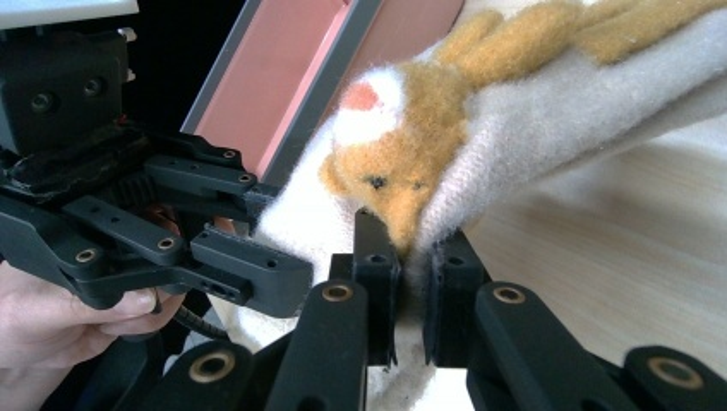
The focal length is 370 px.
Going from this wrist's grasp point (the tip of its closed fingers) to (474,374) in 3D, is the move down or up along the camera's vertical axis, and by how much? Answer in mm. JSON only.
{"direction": "down", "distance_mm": 27}

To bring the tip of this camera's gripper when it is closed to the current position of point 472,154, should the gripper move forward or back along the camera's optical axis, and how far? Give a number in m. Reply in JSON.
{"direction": "back", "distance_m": 0.019}

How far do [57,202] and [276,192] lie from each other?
3.04 inches

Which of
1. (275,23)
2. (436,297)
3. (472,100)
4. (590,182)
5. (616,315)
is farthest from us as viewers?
(275,23)

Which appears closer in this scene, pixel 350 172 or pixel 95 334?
pixel 350 172

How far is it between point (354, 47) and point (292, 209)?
14.0 centimetres

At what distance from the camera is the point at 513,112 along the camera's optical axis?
0.094 m

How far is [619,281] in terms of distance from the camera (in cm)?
16.5

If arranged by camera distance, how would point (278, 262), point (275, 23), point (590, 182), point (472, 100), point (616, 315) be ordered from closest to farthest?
point (472, 100)
point (278, 262)
point (616, 315)
point (590, 182)
point (275, 23)

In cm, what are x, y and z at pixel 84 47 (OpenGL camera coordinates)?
(-11.3, 6.4, -15.0)

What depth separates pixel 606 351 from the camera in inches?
6.30

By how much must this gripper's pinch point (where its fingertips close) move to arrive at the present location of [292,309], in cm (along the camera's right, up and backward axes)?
(-3.4, -3.1, -2.1)

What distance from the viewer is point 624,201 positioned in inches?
6.85

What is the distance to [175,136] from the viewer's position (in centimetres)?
17.8

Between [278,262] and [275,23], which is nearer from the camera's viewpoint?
[278,262]

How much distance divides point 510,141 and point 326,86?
15.7cm

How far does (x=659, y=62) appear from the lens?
0.084 metres

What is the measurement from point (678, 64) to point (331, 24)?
383 mm

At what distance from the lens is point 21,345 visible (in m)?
0.171

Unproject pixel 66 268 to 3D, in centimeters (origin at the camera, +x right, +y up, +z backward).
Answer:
(-9.2, -1.9, -11.4)

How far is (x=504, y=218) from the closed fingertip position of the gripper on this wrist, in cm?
12.2

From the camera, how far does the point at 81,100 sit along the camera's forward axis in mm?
149

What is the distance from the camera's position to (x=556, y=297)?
0.591ft

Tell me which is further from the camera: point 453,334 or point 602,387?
point 453,334

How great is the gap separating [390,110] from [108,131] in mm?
140

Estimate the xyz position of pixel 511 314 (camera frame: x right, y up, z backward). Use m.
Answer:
(0.025, -0.018, -0.063)

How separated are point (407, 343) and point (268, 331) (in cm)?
8.0
